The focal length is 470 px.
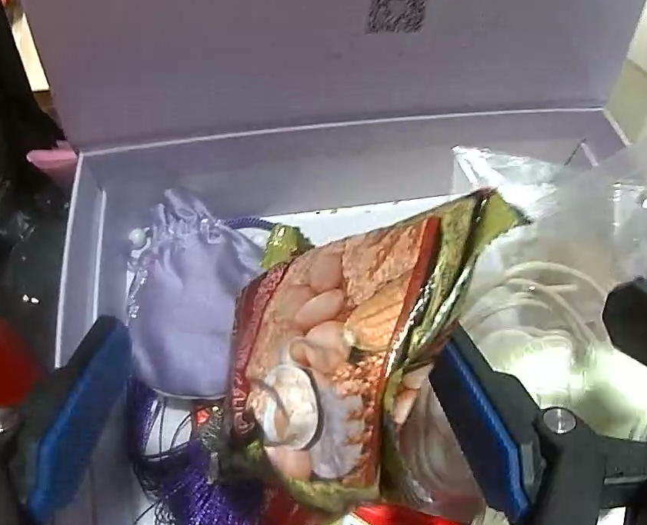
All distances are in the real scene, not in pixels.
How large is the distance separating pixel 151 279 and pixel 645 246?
0.540 ft

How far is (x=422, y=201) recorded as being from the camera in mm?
205

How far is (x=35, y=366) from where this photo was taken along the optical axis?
0.16 m

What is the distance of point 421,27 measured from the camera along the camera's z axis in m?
0.13

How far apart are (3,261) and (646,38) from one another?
301 mm

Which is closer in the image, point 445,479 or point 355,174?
point 445,479

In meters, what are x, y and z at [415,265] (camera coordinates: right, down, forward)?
(0.018, 0.001, 0.093)

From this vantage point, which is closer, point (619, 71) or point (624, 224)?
point (624, 224)

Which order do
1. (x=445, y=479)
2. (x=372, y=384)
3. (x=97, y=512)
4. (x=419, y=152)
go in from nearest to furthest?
1. (x=372, y=384)
2. (x=97, y=512)
3. (x=445, y=479)
4. (x=419, y=152)

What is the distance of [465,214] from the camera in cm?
9.2

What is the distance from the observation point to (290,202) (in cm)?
18.9

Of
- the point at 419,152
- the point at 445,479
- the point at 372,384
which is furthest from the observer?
the point at 419,152

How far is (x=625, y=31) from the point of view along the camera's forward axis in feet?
0.46

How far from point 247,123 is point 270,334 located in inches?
2.98

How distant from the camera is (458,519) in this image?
0.14m

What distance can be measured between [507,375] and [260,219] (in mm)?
124

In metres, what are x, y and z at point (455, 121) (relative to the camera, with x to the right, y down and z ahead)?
(0.050, -0.051, 0.165)

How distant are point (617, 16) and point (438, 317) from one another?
0.14 m

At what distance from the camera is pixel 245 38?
12.2 centimetres

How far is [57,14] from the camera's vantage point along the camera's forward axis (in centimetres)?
10.2

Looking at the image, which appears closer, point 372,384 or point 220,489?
point 372,384

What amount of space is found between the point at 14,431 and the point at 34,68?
0.495ft

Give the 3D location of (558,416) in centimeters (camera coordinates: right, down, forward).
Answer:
(4.5, 3.1, 8.0)
